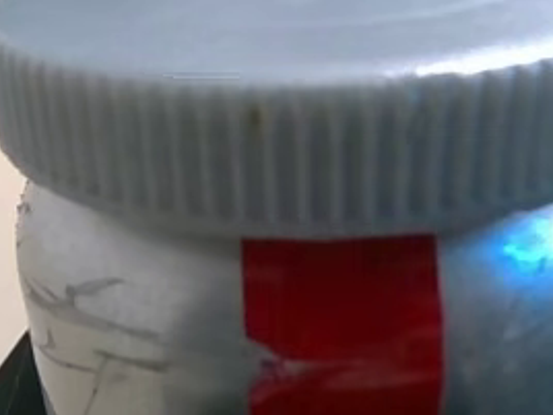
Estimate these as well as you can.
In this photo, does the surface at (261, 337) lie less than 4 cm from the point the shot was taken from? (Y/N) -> N
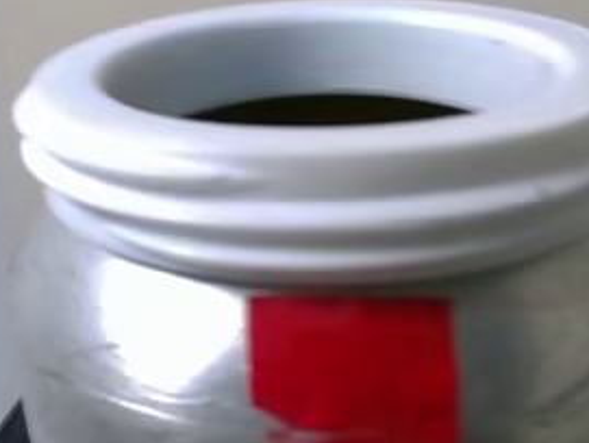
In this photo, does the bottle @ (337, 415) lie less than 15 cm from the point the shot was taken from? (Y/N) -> Y
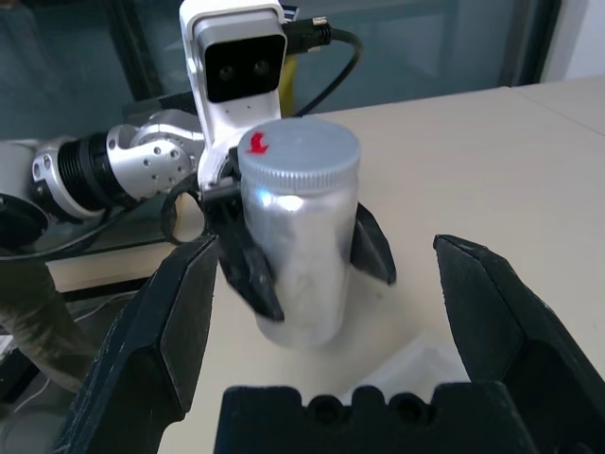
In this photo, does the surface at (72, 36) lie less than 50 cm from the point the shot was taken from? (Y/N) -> N
